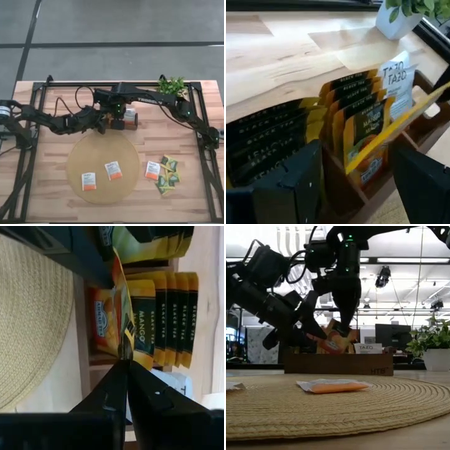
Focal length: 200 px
the white sachet located at (398, 77) depth from viewpoint (meters) = 0.202
sensor-to-point (405, 178) distance (meters) = 0.087
estimated depth of point (301, 104) (meters) = 0.106
point (427, 149) depth from viewpoint (meters) = 0.184
point (297, 34) range from camera (meters) = 0.288
Distance (the white sachet located at (398, 77), point (297, 34)) (meters) = 0.165
depth of point (261, 71) (meters) = 0.217
